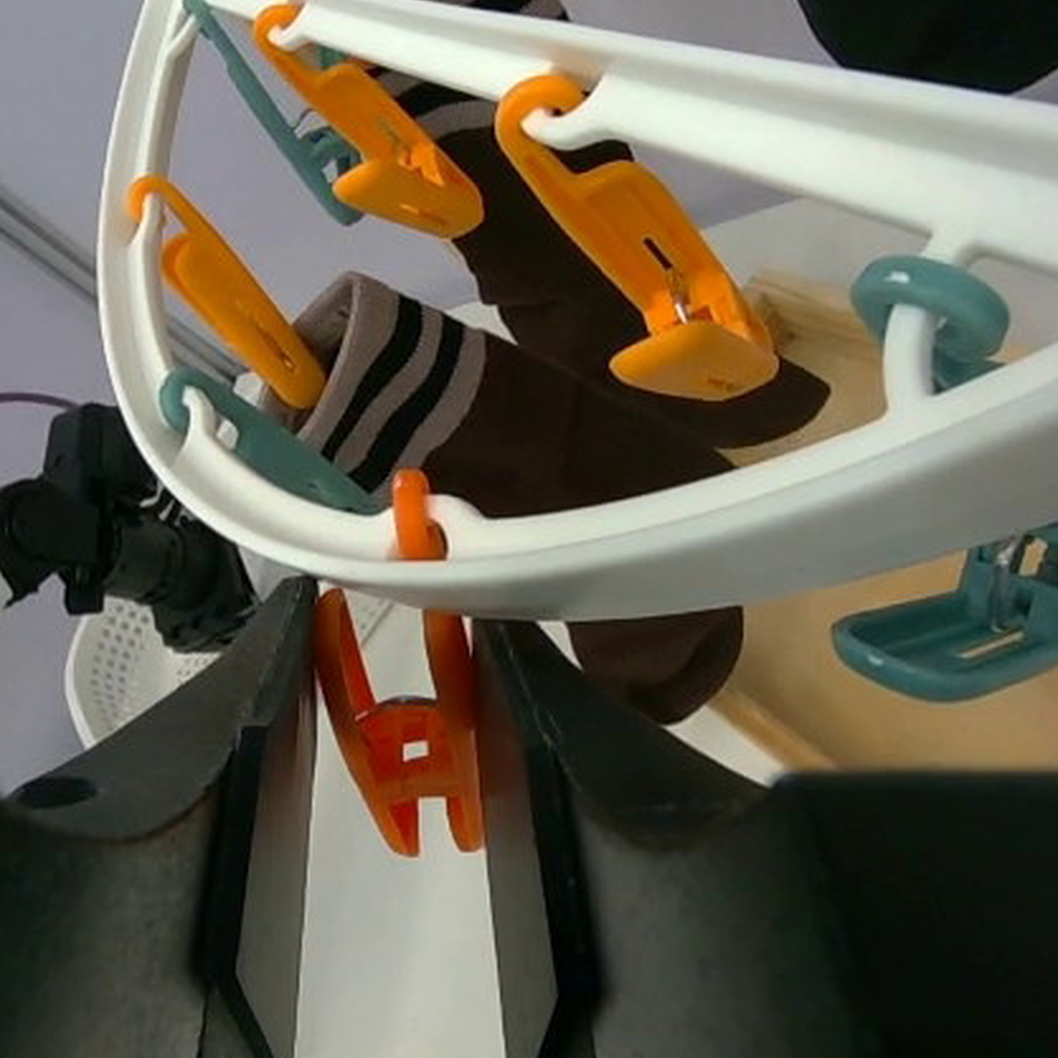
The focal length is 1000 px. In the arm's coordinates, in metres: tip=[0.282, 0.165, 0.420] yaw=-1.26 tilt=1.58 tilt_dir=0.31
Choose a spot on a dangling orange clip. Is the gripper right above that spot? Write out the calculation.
Dangling orange clip: pixel (374, 731)
Going straight down, the gripper lands at: (396, 607)
Offset right in the image ~ -0.006 m
Offset up in the image ~ -0.017 m
Image right, in the arm's axes = (cos(yaw), sin(yaw)) = (cos(-1.26), sin(-1.26)) = (0.306, -0.952)
Image up, in the arm's axes = (-sin(yaw), cos(yaw)) = (0.952, 0.306)
Move = offset right * image right + offset up * image up = -0.006 * (0.306, -0.952) + (-0.017) * (0.952, 0.306) = (-0.018, 0.001) m
Goal = tip + move = (0.282, 0.165) + (-0.018, 0.001) = (0.264, 0.166) m
Length of the move = sqrt((-0.018)**2 + 0.001**2) = 0.018 m
Lined up (within 0.02 m)? 0.018 < 0.02, so yes
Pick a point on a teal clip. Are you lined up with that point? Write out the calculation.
Teal clip: pixel (265, 447)
Going straight down, the gripper lands at: (396, 607)
Offset right in the image ~ -0.025 m
Offset up in the image ~ 0.041 m
Image right, in the arm's axes = (cos(yaw), sin(yaw)) = (cos(-1.26), sin(-1.26)) = (0.306, -0.952)
Image up, in the arm's axes = (-sin(yaw), cos(yaw)) = (0.952, 0.306)
Move = offset right * image right + offset up * image up = -0.025 * (0.306, -0.952) + 0.041 * (0.952, 0.306) = (0.031, 0.036) m
Goal = tip + move = (0.282, 0.165) + (0.031, 0.036) = (0.313, 0.201) m
Length of the move = sqrt(0.031**2 + 0.036**2) = 0.048 m
Lined up (within 0.02 m)? 0.048 >= 0.02, so no
